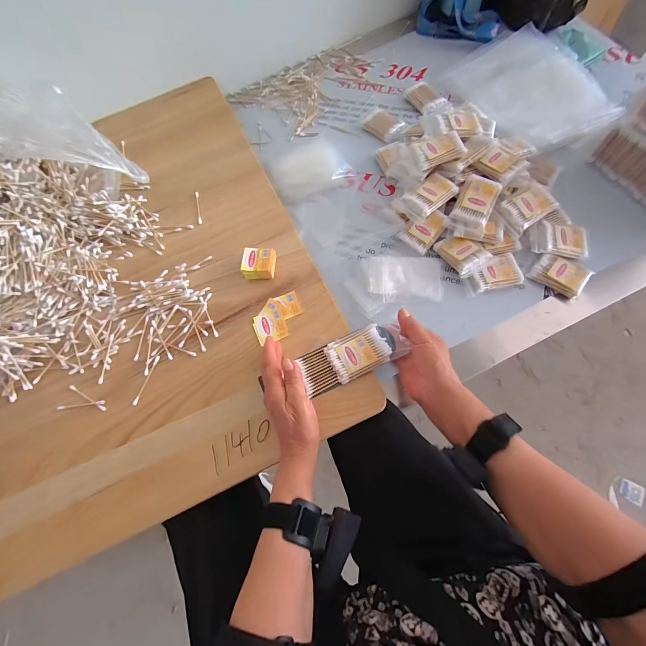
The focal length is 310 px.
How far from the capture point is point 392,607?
0.29 m

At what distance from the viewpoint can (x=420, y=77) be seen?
2.185 ft

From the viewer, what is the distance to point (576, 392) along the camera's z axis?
860 mm

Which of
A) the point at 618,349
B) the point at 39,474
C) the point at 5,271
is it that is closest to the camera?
the point at 39,474

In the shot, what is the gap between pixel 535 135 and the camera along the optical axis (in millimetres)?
537

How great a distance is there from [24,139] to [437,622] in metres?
0.70

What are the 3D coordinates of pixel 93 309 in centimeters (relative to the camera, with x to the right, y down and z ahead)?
(-35.3, -2.0, 47.1)

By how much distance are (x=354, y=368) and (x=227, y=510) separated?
0.841 feet

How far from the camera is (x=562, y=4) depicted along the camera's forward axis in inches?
24.01

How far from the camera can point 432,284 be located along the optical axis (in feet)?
1.65

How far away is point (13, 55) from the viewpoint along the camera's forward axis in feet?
1.95

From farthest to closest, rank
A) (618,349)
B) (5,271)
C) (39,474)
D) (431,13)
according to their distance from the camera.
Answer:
(618,349), (431,13), (5,271), (39,474)

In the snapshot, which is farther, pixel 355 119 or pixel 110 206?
pixel 355 119

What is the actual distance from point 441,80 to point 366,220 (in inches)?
14.80

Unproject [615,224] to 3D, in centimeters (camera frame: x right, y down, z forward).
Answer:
(53.0, -17.8, 55.7)

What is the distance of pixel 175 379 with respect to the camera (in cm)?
43.5

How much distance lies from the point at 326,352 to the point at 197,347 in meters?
0.19

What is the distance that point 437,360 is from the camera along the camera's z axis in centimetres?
35.1

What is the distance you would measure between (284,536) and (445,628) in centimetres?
15.0

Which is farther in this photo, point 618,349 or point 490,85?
point 618,349

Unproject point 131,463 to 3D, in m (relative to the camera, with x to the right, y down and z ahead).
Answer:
(-0.254, 0.186, 0.407)

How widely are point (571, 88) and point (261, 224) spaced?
645mm

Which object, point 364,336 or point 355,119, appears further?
point 355,119
